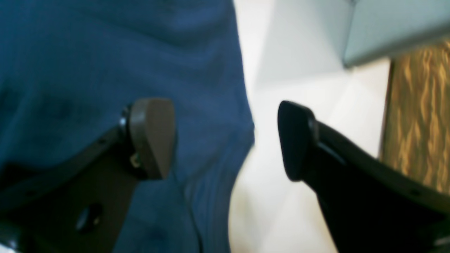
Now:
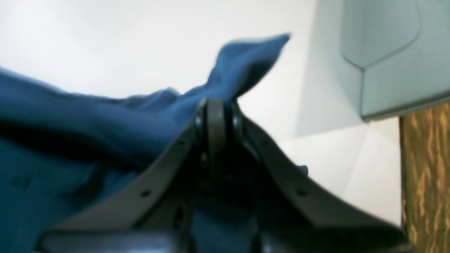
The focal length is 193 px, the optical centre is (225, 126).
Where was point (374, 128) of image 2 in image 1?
[357, 79]
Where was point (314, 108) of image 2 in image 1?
[281, 51]
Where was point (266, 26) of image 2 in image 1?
out of view
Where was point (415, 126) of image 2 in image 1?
[408, 77]
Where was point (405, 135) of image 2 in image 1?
[395, 88]
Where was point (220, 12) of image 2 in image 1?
out of view
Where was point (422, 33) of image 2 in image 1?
out of view
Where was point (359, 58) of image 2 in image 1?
out of view
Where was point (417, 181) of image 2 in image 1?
[400, 140]
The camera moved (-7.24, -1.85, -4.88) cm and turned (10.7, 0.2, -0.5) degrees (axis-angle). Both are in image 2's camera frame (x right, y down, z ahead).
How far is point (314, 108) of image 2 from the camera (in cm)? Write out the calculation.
Match in image 1: (281, 51)
Lens distortion: small
Without the rotation = (281, 51) rotated by (-10.7, -0.2, 0.5) degrees = (278, 91)
Parallax in x = 278 - 314 = -36 px
Pixels from centre = 278 - 225 = 53 px
Depth = (focal length * move right - pixels from centre * move ahead) / parallax = (193 * (-7.24) - 53 * (-4.88)) / (-36) = (-1397.32 - (-258.64)) / (-36) = -1138.68 / (-36) = 31.6 cm
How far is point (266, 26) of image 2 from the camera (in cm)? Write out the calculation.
Match in image 1: out of view, so can't triangulate
Depth by eye ~ 31.6 cm
